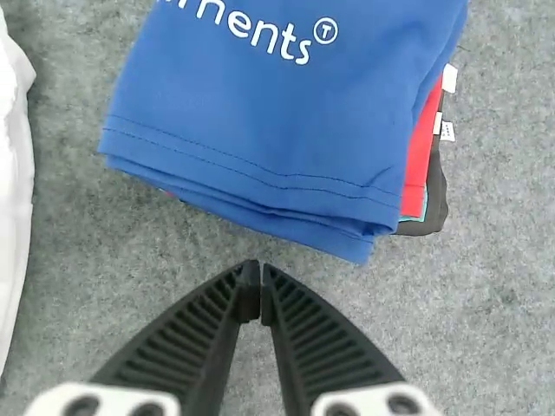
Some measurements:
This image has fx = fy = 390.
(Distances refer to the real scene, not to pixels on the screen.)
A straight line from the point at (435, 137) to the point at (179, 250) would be 17 cm long.
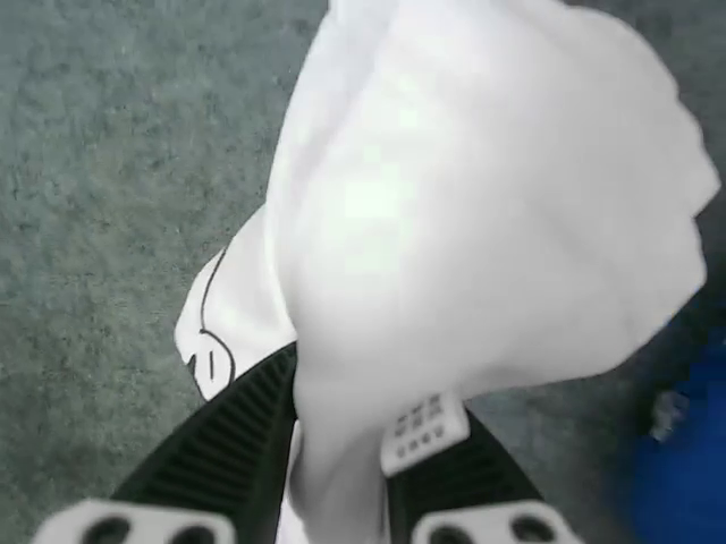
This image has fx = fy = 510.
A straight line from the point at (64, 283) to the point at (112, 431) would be 8 cm long.
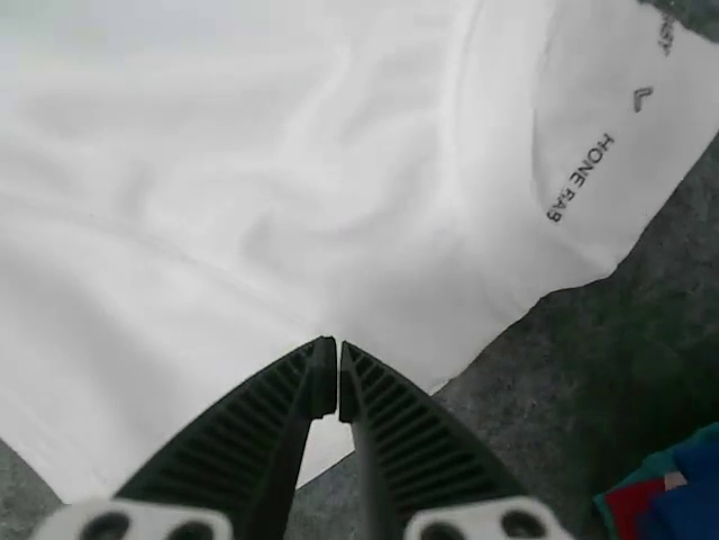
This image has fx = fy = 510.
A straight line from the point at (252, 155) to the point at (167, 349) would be 6 cm long.
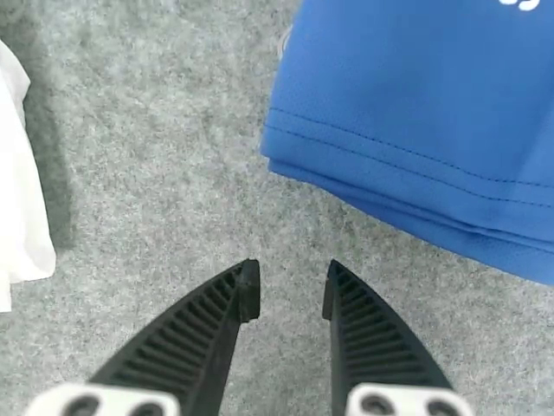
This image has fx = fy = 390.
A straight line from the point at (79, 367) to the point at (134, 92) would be 15 cm long.
